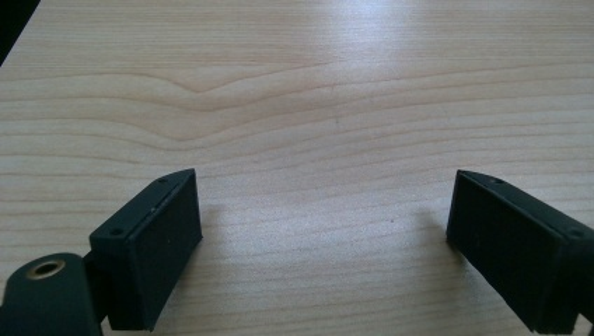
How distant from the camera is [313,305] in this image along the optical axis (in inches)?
3.58

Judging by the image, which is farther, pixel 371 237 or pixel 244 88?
pixel 244 88

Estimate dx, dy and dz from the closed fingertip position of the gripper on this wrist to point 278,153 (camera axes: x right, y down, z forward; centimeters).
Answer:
(-1.7, -1.3, 0.2)

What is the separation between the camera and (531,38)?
146 mm

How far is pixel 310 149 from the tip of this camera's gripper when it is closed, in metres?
0.02

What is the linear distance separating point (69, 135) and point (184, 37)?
0.220 ft

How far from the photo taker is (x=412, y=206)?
106 millimetres

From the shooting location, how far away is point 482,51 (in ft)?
0.47

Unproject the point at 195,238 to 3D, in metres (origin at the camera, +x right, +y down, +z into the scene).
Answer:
(-0.032, 0.022, 0.094)

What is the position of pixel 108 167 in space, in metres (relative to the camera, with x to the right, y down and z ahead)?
(-0.070, 0.000, 0.113)

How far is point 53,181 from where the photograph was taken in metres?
0.11

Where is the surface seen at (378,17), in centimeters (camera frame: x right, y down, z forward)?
(4.1, -7.6, 15.3)

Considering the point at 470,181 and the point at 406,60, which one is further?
the point at 406,60

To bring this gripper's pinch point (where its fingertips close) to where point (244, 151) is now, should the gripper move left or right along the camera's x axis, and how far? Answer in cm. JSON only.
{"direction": "left", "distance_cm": 3.0}

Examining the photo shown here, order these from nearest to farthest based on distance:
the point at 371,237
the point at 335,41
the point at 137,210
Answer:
1. the point at 137,210
2. the point at 371,237
3. the point at 335,41

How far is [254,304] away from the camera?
0.09 m

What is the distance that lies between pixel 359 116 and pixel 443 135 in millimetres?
34

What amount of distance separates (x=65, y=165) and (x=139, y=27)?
7.8 cm

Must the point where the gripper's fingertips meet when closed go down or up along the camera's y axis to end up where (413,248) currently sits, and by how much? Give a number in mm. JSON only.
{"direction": "down", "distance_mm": 19}

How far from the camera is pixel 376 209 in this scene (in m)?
0.10

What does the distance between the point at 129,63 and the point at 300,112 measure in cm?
8.3

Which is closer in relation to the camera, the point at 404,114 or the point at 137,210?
the point at 137,210

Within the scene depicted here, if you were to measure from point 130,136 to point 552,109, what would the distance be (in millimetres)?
173

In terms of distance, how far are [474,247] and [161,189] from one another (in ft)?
0.27

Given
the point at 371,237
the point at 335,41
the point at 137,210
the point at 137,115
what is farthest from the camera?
the point at 335,41

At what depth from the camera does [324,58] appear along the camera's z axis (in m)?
0.14

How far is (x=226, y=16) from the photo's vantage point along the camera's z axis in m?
0.15
